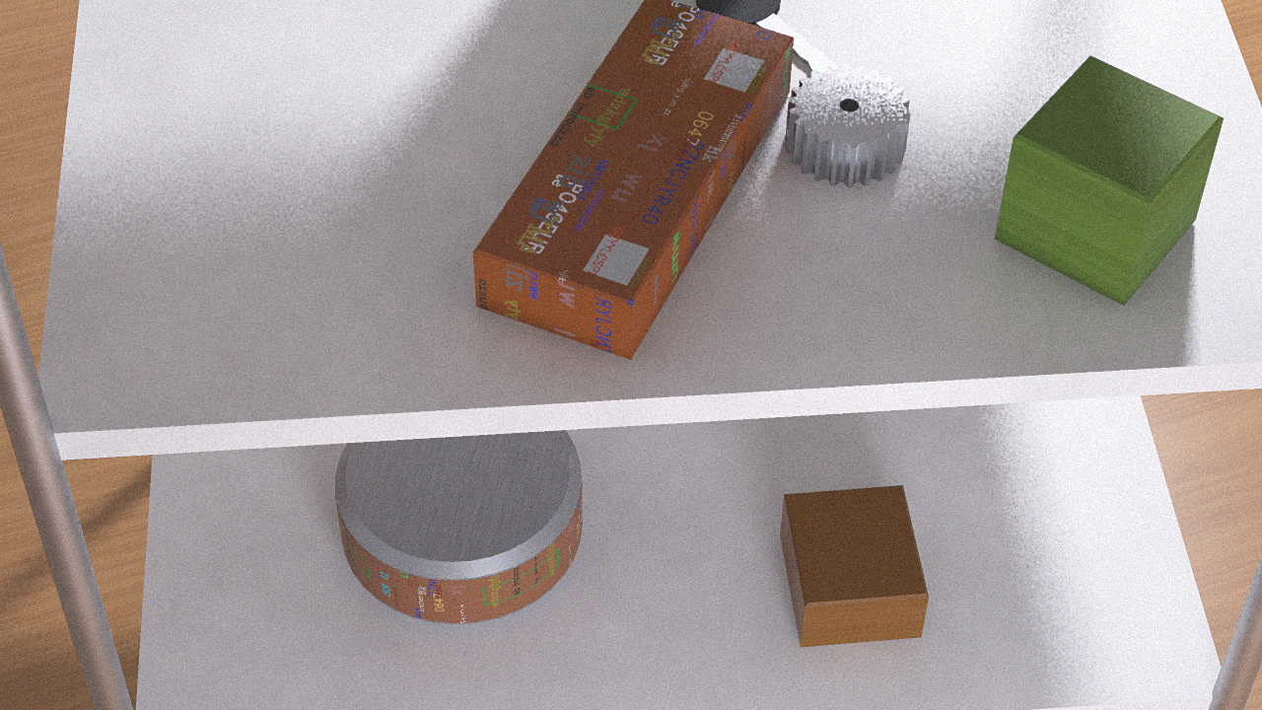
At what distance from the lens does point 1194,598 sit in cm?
80.6

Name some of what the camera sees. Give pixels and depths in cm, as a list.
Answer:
- gear (847, 125): 68.3 cm
- block (1106, 178): 63.2 cm

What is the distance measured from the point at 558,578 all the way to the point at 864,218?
0.192 m

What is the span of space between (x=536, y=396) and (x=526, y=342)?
0.020m

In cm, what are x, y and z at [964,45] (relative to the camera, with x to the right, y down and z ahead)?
(10.5, -9.8, 73.2)

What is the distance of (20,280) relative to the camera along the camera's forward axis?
45.37 inches

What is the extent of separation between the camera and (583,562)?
0.814 metres

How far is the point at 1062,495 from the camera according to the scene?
83.5 cm

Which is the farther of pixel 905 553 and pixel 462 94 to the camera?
pixel 905 553

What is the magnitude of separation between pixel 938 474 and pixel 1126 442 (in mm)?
72

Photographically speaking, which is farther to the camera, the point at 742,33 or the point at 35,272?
the point at 35,272

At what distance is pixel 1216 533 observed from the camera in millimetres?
1056

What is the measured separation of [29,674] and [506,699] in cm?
31.4

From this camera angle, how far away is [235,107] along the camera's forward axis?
0.710 m

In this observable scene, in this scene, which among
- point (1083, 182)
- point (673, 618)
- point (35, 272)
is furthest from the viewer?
point (35, 272)

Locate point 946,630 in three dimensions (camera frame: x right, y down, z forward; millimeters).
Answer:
(108, 95, 796)

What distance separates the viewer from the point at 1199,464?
1082 mm

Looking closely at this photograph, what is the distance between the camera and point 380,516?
2.567 feet
